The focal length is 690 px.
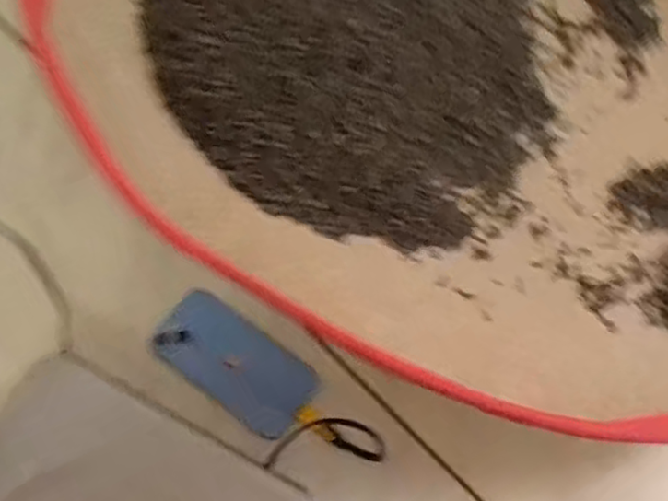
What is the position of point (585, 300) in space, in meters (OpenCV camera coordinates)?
(0.231, 0.046, 0.637)

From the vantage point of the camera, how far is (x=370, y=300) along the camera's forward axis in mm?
605

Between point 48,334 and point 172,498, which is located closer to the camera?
point 172,498

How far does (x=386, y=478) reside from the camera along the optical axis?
1.931ft

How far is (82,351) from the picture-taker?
59.4 centimetres

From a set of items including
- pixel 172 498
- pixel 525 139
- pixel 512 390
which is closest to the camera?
pixel 172 498

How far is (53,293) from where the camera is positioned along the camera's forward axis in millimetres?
601

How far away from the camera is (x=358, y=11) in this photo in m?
0.662

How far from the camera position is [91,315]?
0.603 m

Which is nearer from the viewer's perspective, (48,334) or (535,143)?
(48,334)

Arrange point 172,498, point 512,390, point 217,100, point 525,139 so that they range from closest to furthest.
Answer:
point 172,498 < point 512,390 < point 217,100 < point 525,139

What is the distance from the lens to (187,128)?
2.118ft

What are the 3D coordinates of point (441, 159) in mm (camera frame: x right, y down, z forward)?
(107, -90, 691)

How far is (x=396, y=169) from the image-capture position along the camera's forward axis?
2.203 ft

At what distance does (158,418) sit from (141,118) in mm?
280

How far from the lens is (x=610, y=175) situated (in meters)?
0.705

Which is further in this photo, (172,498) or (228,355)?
(228,355)

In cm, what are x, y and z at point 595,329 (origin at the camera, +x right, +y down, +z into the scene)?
(23.4, 7.0, 62.1)

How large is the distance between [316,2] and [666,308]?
43.0 centimetres

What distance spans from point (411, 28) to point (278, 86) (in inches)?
6.15

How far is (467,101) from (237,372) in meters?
0.360

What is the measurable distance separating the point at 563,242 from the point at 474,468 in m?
0.232

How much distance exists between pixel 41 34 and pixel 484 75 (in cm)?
42.7
